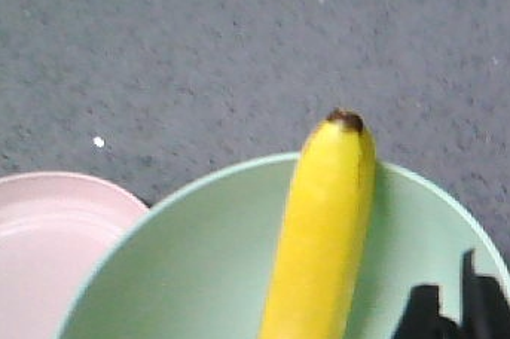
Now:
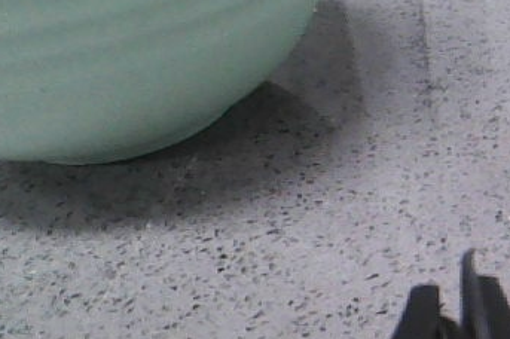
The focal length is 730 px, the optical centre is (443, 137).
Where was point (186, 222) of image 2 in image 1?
out of view
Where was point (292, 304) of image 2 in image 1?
out of view
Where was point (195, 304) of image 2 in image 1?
out of view
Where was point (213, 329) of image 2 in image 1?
out of view
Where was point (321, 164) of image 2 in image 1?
out of view
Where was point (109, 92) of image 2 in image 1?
out of view
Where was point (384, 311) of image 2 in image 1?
out of view
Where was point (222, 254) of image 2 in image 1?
out of view
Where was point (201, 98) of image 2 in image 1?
out of view
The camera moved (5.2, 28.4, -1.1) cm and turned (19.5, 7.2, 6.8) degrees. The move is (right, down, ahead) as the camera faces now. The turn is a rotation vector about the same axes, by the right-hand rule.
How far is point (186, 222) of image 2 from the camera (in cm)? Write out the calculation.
In image 1: out of view, so can't triangulate
Depth ≈ 23.9 cm
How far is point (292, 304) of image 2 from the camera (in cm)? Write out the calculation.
In image 1: out of view, so can't triangulate
Depth ≈ 20.6 cm
